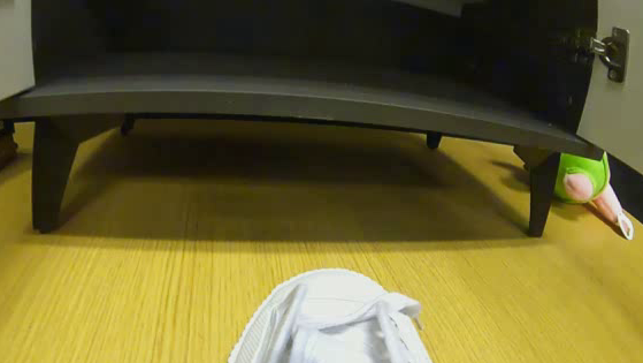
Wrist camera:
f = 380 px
Prompt: What's the depth to pixel <506, 9>?
A: 3.8 inches
B: 15.9 inches
C: 7.8 inches
Response: B

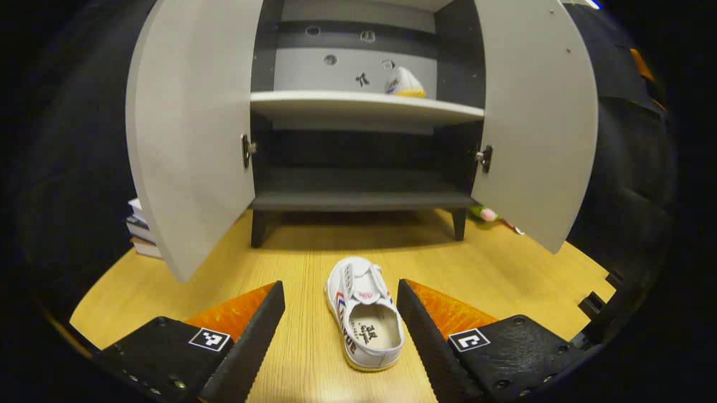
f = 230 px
Prompt: What's the depth to the wooden floor at <293, 263>?
A: 30.8 inches
B: 17.0 inches
Response: B

